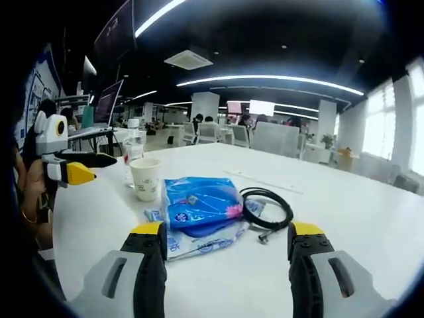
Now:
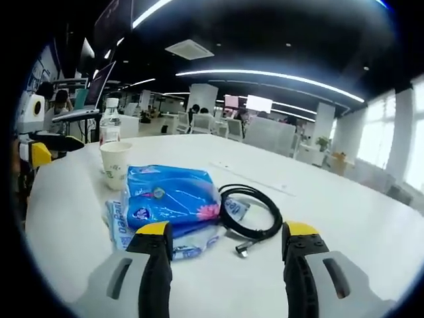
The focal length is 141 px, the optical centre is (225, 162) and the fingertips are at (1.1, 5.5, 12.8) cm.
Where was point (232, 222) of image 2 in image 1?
[253, 217]
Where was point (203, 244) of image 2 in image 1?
[232, 236]
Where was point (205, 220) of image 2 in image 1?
[231, 218]
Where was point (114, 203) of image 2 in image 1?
[153, 212]
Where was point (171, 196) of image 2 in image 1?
[203, 201]
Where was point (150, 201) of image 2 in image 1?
[186, 207]
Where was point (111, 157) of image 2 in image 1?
[142, 173]
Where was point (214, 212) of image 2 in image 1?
[239, 210]
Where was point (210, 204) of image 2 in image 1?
[234, 204]
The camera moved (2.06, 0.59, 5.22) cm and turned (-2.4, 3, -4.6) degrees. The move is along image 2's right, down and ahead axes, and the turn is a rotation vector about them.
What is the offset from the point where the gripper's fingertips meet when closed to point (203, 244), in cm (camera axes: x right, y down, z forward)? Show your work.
In image 1: (232, 236)
Lens distortion: too large to triangulate
Depth by eye ≈ 15.7 cm
Right of the camera ≈ -2.8 cm
Down from the camera ≈ 10.6 cm
From the fingertips = (right, down, depth) - fingertips = (-2.8, 10.6, 15.7) - (1.1, 5.5, 12.8) = (-3.9, 5.1, 2.9) cm
Between the fingers? no
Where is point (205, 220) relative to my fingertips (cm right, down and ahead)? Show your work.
In image 1: (231, 218)
Lens distortion: too large to triangulate
Depth by eye ≈ 19.0 cm
Right of the camera ≈ -2.9 cm
Down from the camera ≈ 8.6 cm
From the fingertips = (right, down, depth) - fingertips = (-2.9, 8.6, 19.0) - (1.1, 5.5, 12.8) = (-4.0, 3.1, 6.2) cm
Between the fingers? no
